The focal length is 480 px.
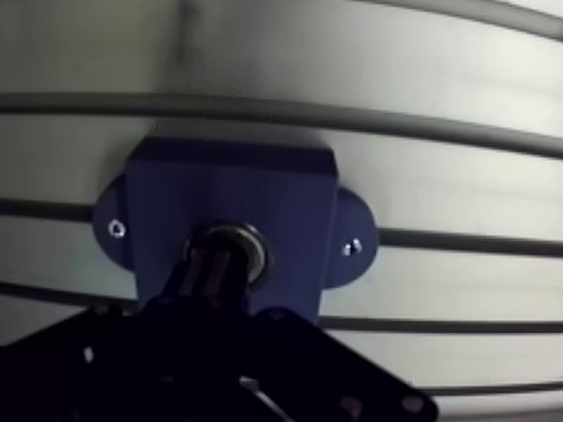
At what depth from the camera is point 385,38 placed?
163mm

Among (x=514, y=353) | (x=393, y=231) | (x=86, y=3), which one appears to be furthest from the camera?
(x=514, y=353)

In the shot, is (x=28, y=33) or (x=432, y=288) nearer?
(x=28, y=33)

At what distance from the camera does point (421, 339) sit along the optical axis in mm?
231

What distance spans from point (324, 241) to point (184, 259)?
0.052 metres

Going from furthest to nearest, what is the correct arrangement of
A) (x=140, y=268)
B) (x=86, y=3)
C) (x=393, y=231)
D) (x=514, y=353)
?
(x=514, y=353), (x=393, y=231), (x=140, y=268), (x=86, y=3)

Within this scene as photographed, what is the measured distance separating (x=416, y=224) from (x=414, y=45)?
0.246 feet

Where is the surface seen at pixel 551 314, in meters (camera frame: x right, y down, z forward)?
(0.142, 0.054, 0.222)

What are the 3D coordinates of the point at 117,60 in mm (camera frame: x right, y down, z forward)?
(-62, -57, 168)

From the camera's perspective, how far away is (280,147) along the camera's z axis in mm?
181

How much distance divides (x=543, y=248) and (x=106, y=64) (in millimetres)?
211

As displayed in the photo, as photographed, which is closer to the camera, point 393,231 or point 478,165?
point 478,165

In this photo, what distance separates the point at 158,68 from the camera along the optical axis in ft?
0.557

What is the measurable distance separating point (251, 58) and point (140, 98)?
0.048 m

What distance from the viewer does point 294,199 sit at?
16.7cm

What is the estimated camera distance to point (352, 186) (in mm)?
192

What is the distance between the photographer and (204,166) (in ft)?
0.536

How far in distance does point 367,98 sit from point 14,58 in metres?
0.142

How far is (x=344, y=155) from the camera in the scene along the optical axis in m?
0.186

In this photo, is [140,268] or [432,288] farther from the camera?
[432,288]

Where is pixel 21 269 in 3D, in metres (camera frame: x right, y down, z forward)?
(-0.131, 0.029, 0.216)

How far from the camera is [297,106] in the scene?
0.182 meters

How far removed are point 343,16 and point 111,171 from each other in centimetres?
11.0
